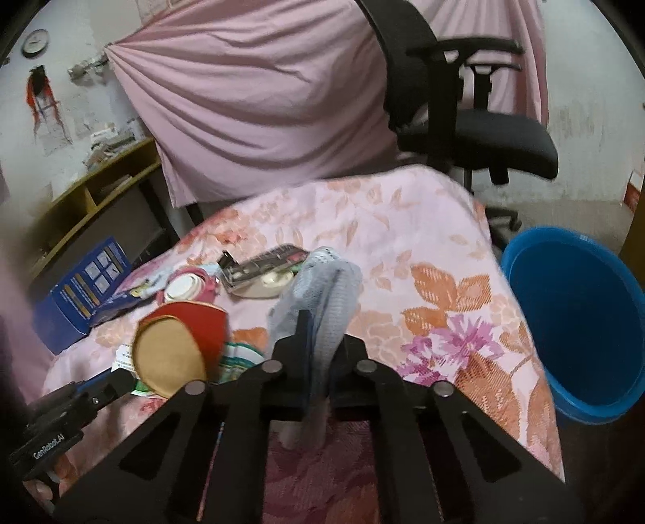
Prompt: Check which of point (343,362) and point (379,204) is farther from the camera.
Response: point (379,204)

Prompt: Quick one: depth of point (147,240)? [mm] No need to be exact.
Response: 1262 millimeters

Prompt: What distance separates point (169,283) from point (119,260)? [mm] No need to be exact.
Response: 234 millimeters

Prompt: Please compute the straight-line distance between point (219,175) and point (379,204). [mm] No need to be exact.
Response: 993 millimeters

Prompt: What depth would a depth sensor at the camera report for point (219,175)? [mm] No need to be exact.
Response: 1027 millimeters

